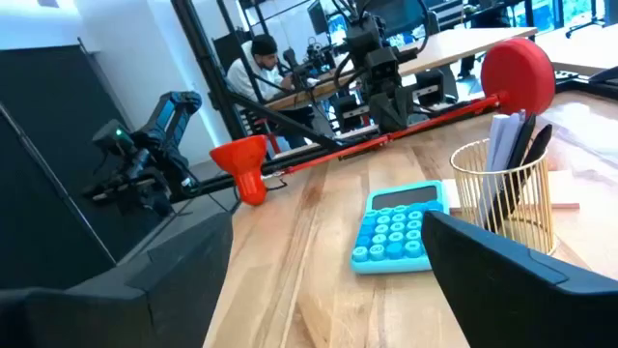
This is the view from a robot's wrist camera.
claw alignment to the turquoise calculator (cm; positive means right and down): 7.7, 14.3
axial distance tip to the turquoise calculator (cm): 19.7
